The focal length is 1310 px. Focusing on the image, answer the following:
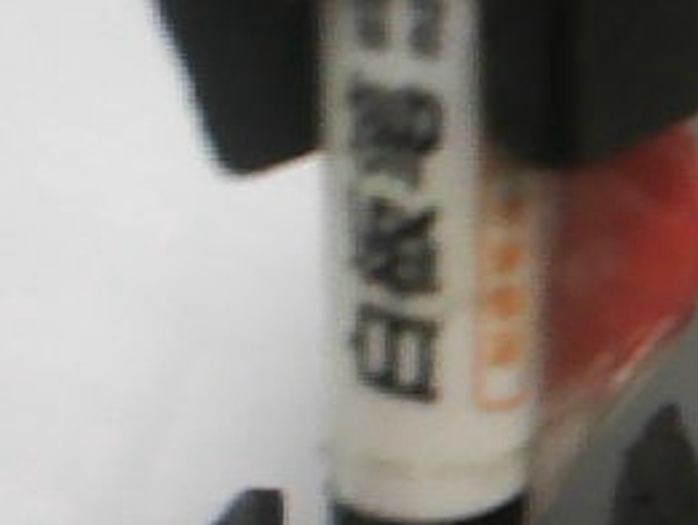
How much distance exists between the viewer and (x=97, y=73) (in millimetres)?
343

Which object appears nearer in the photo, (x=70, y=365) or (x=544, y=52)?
(x=544, y=52)

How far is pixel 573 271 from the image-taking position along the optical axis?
84mm

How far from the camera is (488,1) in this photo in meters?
0.067

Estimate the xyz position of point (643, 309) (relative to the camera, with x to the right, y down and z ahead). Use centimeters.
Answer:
(2.0, 0.3, 8.6)

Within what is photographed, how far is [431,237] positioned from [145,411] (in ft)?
0.940

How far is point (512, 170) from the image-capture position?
0.239 feet

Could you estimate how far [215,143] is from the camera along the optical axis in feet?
0.258

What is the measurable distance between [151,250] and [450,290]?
0.281m

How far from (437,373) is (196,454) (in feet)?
0.945

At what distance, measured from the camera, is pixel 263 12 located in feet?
0.245

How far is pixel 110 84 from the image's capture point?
0.344 m

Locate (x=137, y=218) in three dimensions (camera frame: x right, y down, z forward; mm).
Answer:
(-55, -11, 349)

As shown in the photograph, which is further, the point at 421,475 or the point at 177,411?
the point at 177,411

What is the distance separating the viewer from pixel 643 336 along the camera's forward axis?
0.285ft

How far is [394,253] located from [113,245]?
27.9 centimetres

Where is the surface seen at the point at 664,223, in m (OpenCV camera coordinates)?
(0.020, -0.003, 0.084)

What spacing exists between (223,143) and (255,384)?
289 millimetres

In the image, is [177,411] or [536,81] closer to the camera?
[536,81]

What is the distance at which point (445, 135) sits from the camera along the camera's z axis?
0.233 ft
